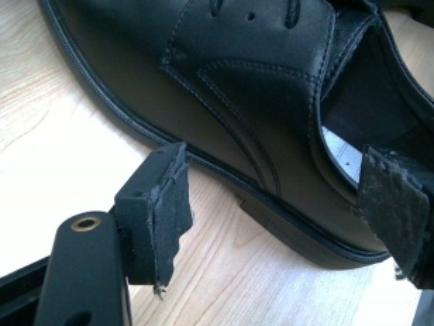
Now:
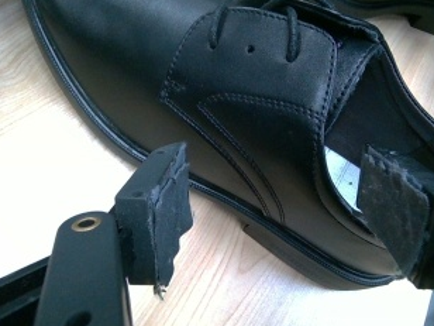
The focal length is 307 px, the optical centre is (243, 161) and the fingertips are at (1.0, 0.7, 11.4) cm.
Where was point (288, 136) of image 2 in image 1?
[285, 100]
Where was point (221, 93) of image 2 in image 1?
[221, 60]
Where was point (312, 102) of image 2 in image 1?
[309, 66]
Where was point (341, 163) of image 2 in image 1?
[339, 143]
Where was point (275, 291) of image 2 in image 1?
[269, 267]
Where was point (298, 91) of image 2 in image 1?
[295, 56]
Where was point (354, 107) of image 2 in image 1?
[353, 88]
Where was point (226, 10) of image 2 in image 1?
out of view
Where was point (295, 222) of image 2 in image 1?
[290, 194]
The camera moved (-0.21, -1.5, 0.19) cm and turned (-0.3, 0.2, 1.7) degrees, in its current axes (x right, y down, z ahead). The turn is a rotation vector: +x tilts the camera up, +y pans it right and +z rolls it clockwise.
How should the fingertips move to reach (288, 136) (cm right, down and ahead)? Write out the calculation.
In image 1: (285, 100)
Lens distortion: small
Corrected for the turn = (285, 100) rotated by (0.3, -0.2, -1.7) degrees = (282, 97)
Parallax in y = 97 - 136 = -39 px
Pixels from centre = 97 - 161 = -64 px
Depth = (focal length · move down - pixels from centre · move ahead) / parallax = (307 · (-1.5) - (-64) · 0.19) / (-39) = (-460.5 - (-12.16)) / (-39) = -448.34 / (-39) = 11.5 cm
Right of the camera = (x - centre x) · depth / focal length = (288 - 243) · 11.5 / 307 = 1.7 cm
Down from the camera = (y - centre y) · depth / focal length = (136 - 161) · 11.5 / 307 = -0.9 cm
Offset = (right, down, depth) - fingertips = (1.7, -0.9, 11.5) - (1.0, 0.7, 11.4) = (0.7, -1.6, 0.1) cm
Would the fingertips close on that exact spot? maybe
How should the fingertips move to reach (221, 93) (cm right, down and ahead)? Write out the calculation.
In image 1: (221, 60)
Lens distortion: small
Corrected for the turn = (221, 60) rotated by (0.3, -0.2, -1.7) degrees = (217, 59)
Parallax in y = 59 - 93 = -34 px
Pixels from centre = 59 - 161 = -102 px
Depth = (focal length · move down - pixels from centre · move ahead) / parallax = (307 · (-1.5) - (-102) · 0.19) / (-34) = (-460.5 - (-19.38)) / (-34) = -441.12 / (-34) = 13.0 cm
Right of the camera = (x - centre x) · depth / focal length = (221 - 243) · 13.0 / 307 = -0.9 cm
Down from the camera = (y - centre y) · depth / focal length = (93 - 161) · 13.0 / 307 = -2.9 cm
Offset = (right, down, depth) - fingertips = (-0.9, -2.9, 13.0) - (1.0, 0.7, 11.4) = (-1.9, -3.6, 1.6) cm
Would the fingertips close on that exact spot? no
